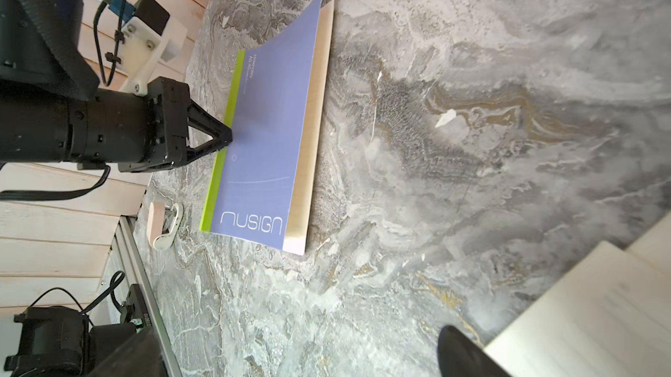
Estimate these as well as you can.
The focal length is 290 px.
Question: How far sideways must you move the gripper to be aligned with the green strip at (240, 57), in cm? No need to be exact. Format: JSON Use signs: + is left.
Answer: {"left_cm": 8}

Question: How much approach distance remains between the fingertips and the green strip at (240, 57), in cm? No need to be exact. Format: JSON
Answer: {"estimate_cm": 35}

